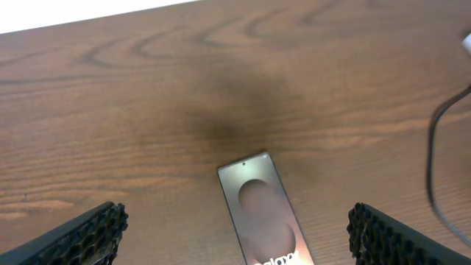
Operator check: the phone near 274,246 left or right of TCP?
right

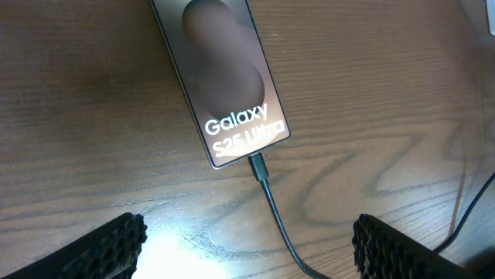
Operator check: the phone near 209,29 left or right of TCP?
left

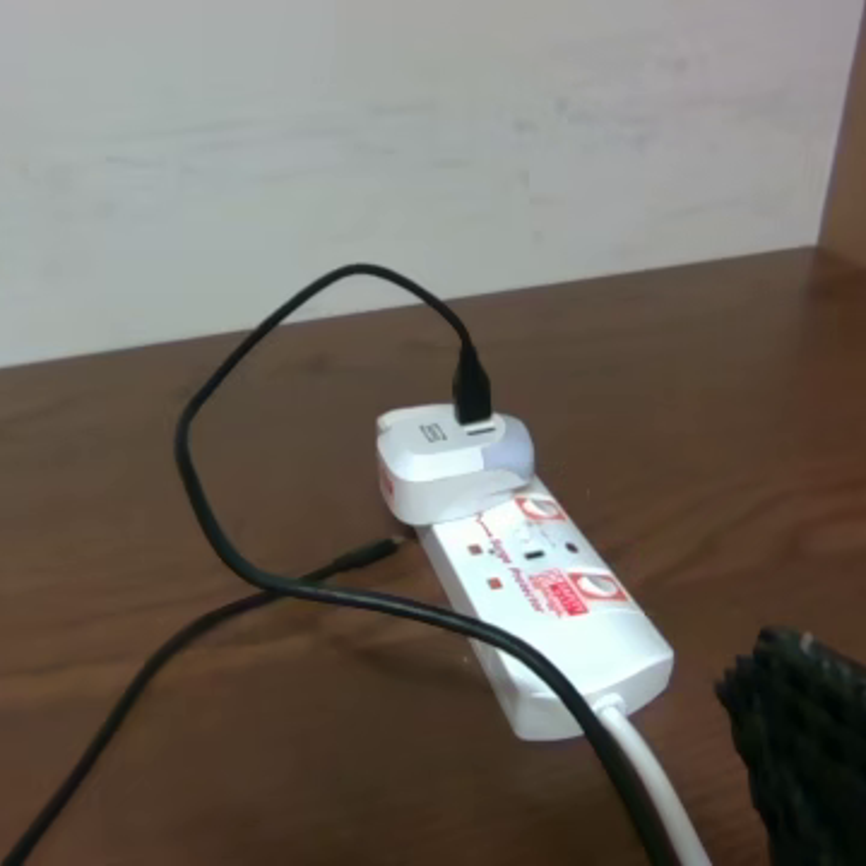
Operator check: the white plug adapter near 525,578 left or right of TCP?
right

